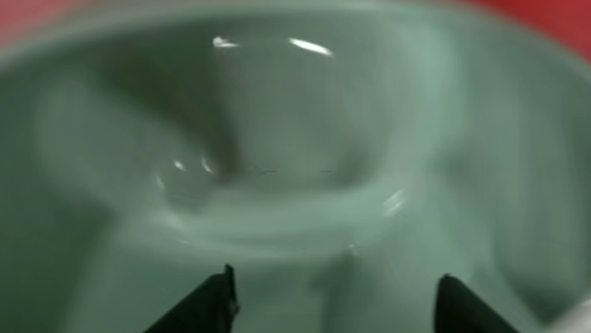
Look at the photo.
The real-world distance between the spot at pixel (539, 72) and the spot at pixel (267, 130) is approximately 6.9 cm.
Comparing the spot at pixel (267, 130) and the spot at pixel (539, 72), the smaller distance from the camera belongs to the spot at pixel (539, 72).
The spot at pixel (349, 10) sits 10.1 cm from the camera.
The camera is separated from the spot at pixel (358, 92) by 11.2 cm.
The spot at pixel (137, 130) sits 12.7 cm from the camera.
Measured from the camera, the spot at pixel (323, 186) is 12.8 cm away.
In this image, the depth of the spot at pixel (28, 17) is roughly 12.9 cm.
